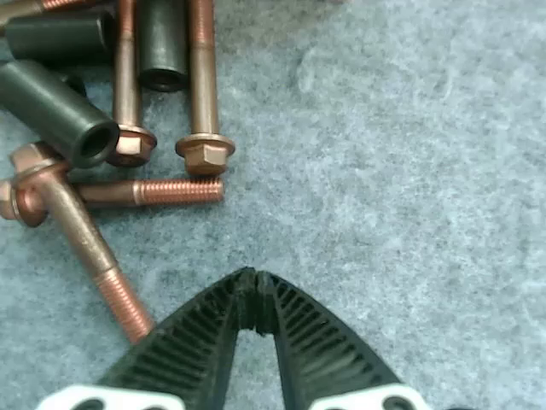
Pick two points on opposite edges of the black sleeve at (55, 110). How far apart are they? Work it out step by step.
True size ≈ 1.7 cm
Endpoints: (37, 133), (73, 89)
Size in the image = sqrt((73 - 37)^2 + (133 - 89)^2) = 57 px
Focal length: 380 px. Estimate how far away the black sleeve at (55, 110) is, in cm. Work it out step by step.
Depth = focal length * true size / size in the image = 380 * 1.7 / 57 = 11.3 cm
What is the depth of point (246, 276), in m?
0.12
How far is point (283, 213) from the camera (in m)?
0.14
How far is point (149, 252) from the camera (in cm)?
13.8
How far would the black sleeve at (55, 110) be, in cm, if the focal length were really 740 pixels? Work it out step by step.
Depth = focal length * true size / size in the image = 740 * 1.7 / 57 = 22.1 cm
